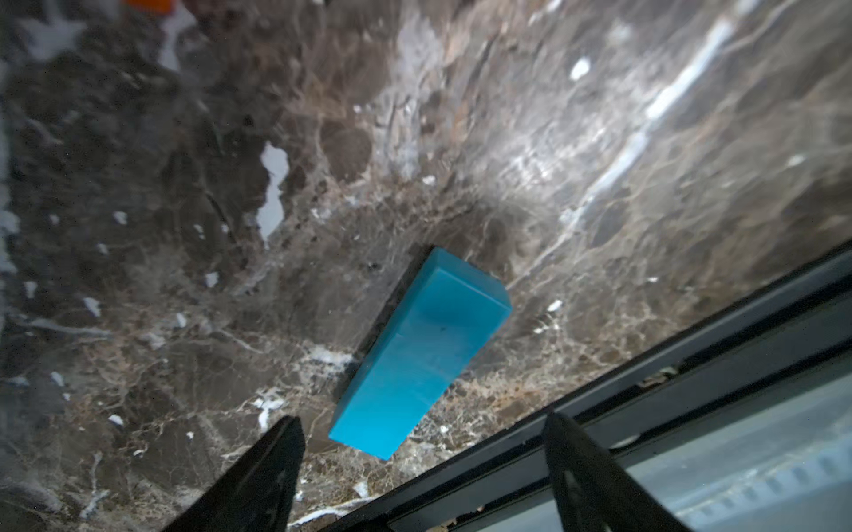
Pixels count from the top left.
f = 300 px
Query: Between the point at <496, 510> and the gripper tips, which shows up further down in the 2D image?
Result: the point at <496, 510>
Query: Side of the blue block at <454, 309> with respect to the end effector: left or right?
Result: right
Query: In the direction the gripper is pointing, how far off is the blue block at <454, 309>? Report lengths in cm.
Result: 1.6 cm
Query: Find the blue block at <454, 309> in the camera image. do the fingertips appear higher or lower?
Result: lower
